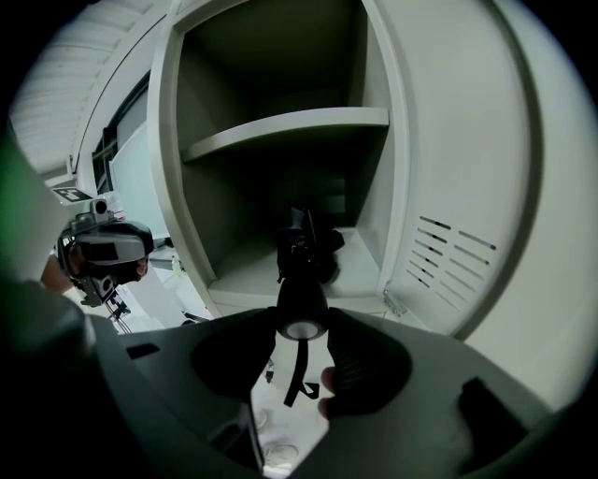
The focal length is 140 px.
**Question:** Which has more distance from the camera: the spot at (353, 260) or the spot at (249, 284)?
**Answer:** The spot at (353, 260), I'd say.

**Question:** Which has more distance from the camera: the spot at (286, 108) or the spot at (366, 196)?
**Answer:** The spot at (286, 108), I'd say.

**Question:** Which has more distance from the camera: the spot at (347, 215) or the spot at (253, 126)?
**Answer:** The spot at (347, 215), I'd say.

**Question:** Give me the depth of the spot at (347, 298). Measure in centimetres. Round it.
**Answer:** The spot at (347, 298) sits about 16 centimetres away.

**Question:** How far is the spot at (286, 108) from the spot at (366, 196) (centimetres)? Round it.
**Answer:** I get 43 centimetres.

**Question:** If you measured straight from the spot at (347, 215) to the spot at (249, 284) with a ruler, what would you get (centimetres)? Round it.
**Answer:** It's about 39 centimetres.

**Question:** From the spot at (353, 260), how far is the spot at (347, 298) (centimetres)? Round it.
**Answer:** About 9 centimetres apart.

